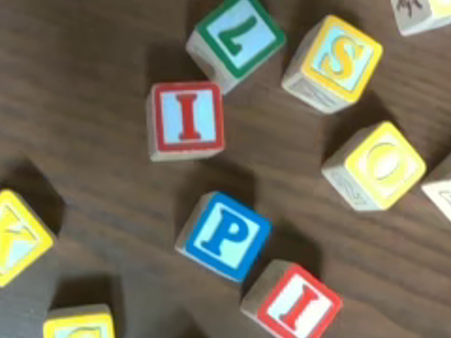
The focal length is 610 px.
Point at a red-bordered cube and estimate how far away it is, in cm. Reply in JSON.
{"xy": [186, 136], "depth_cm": 26.2}
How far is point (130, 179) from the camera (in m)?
0.290
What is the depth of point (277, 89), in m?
0.297
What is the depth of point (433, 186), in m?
0.299
